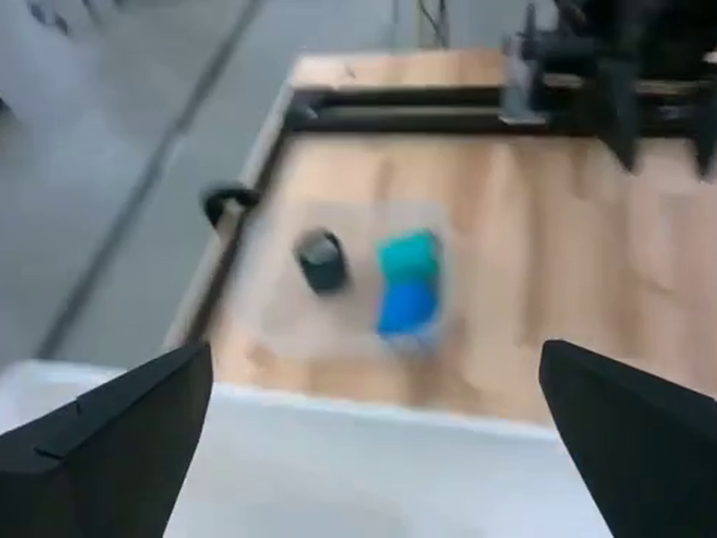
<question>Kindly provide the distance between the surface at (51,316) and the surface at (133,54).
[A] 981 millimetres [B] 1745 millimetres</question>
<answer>[B]</answer>
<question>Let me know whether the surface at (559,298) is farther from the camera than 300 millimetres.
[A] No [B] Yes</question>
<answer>[B]</answer>
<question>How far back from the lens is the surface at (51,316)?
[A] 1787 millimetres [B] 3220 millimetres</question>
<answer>[A]</answer>
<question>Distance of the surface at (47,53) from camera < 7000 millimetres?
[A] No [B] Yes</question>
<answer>[B]</answer>
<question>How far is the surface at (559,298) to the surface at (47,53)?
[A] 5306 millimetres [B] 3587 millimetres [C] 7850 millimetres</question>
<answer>[B]</answer>
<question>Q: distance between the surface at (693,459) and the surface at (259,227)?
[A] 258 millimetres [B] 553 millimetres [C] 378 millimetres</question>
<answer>[B]</answer>
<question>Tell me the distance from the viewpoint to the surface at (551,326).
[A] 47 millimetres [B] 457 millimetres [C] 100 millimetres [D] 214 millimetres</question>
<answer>[B]</answer>
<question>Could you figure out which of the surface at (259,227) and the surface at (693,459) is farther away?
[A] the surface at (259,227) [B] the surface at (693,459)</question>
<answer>[A]</answer>
